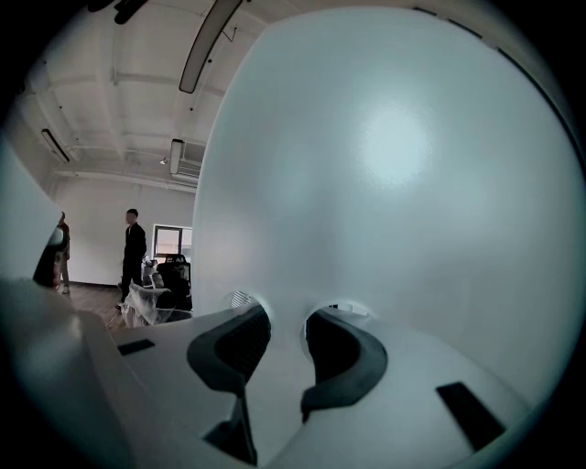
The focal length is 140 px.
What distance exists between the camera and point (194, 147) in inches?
109.94

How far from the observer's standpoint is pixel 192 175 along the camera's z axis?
309.2cm

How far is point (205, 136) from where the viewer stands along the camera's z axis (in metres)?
2.552

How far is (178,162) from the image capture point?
7.072 ft

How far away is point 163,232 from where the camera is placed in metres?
3.239
